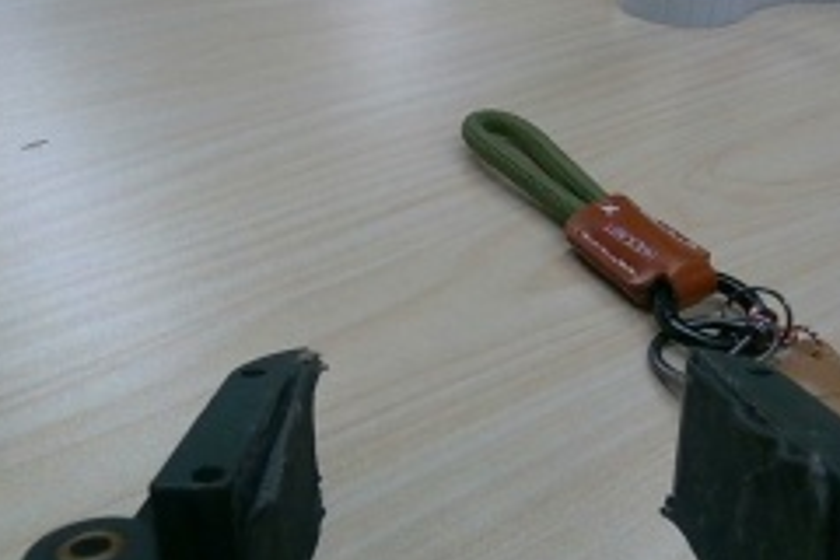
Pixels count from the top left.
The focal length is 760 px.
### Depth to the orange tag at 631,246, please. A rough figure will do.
0.19 metres

